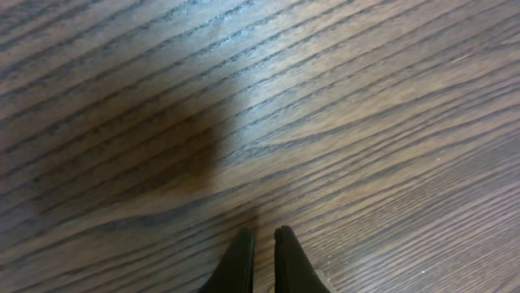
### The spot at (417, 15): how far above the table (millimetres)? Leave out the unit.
0

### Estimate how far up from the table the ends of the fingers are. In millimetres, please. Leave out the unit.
25

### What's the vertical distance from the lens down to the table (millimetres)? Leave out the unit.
107

